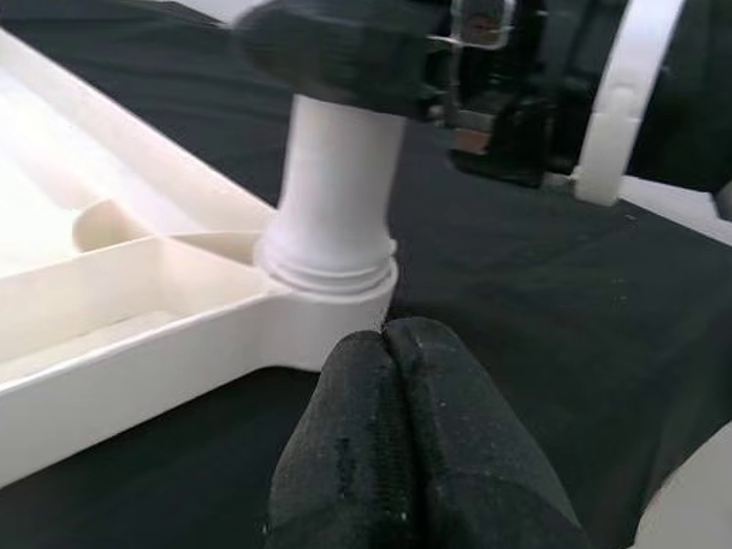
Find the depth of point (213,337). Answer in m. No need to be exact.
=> 0.19
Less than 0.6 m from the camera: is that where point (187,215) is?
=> Yep
